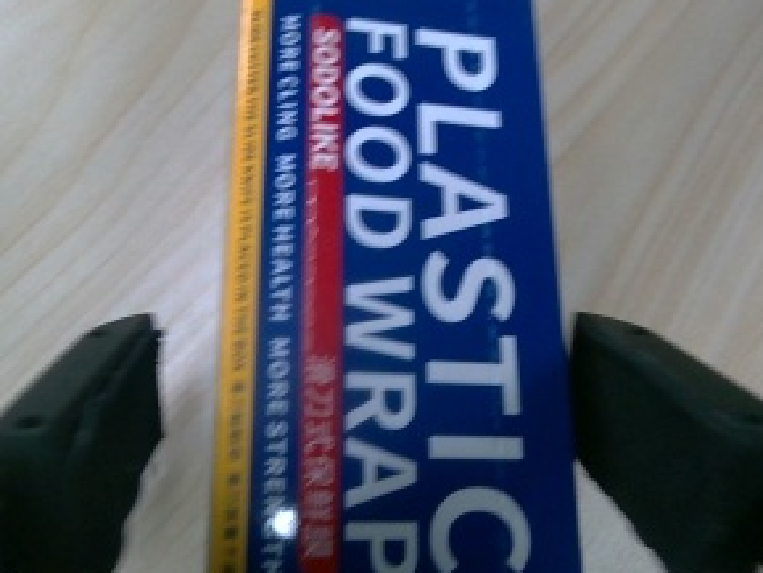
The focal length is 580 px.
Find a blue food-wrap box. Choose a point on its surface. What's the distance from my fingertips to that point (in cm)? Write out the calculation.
Where the fingertips would meet: at (355, 349), depth ≈ 11.4 cm
Blue food-wrap box: at (397, 524), depth ≈ 7.4 cm
Forward = object depth - fingertip depth = 7.4 - 11.4 = -4.0 cm
Right of the fingertips ≈ 0.2 cm
Down from the fingertips ≈ 2.0 cm
Straight-line distance = sqrt(forward^2 + right^2 + down^2) = sqrt((-4.0)^2 + 0.2^2 + 2.0^2) = 4.5 cm
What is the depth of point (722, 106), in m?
0.164
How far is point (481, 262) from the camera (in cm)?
8.5
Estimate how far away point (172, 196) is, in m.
0.140
